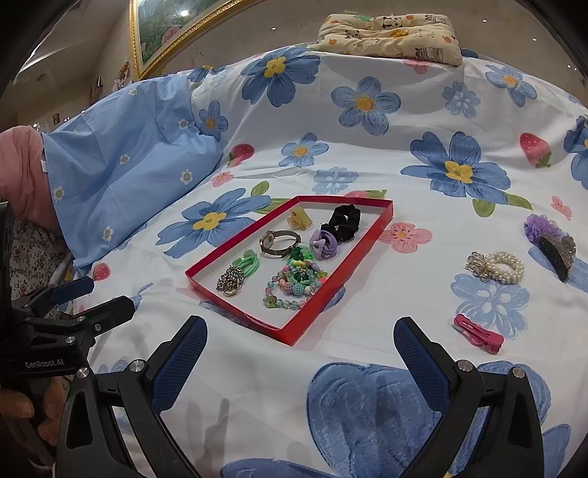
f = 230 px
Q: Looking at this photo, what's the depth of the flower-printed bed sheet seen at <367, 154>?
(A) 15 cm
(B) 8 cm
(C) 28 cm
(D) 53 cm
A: D
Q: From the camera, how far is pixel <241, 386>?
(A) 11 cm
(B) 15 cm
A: B
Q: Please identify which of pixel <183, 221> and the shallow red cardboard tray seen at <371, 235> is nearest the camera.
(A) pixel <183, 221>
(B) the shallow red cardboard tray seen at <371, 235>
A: B
